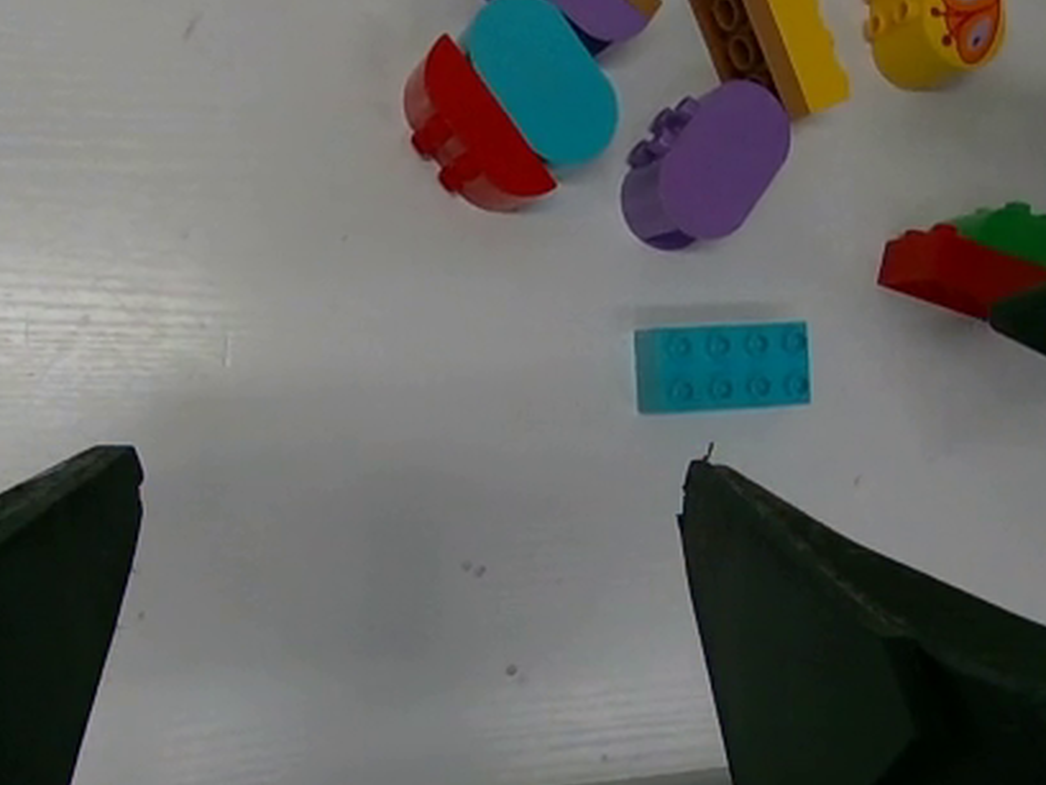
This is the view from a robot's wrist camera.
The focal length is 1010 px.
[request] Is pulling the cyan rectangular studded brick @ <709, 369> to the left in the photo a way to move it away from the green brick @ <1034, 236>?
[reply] yes
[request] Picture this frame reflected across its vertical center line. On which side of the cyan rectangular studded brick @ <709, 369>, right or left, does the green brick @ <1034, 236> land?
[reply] left
